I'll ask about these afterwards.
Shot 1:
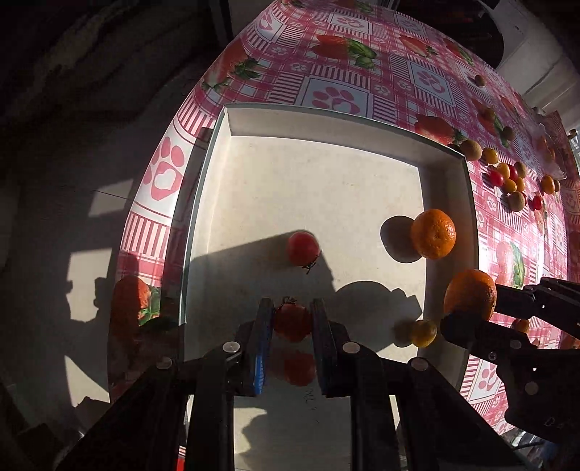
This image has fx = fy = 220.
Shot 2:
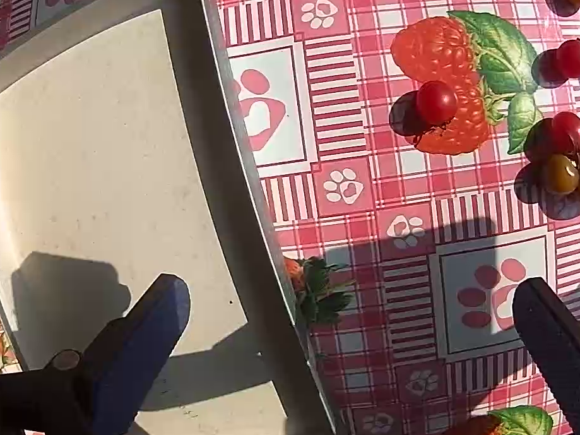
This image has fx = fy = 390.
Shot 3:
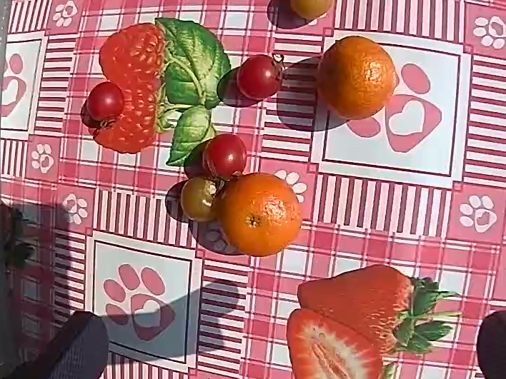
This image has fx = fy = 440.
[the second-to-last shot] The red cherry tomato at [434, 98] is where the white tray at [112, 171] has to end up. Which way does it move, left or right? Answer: right
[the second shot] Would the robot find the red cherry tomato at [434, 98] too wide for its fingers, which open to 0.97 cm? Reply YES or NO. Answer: YES
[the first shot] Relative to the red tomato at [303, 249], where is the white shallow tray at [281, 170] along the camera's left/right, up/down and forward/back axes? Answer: left 1.5 cm, then up 6.1 cm, then forward 2.8 cm
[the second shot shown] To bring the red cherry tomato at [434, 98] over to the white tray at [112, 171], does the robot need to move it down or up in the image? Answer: down
